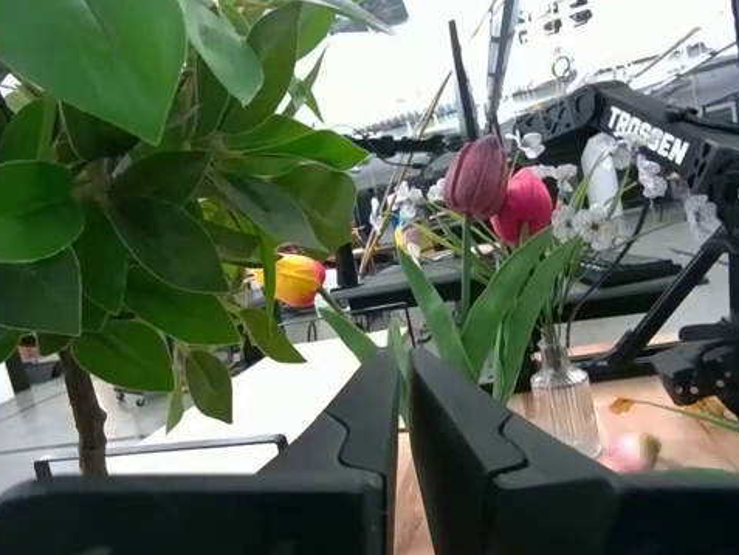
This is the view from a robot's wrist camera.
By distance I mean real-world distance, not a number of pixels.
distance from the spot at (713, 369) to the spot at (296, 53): 417 millimetres.
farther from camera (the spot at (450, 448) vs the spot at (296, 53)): The spot at (296, 53).
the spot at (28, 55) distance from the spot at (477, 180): 251 millimetres.
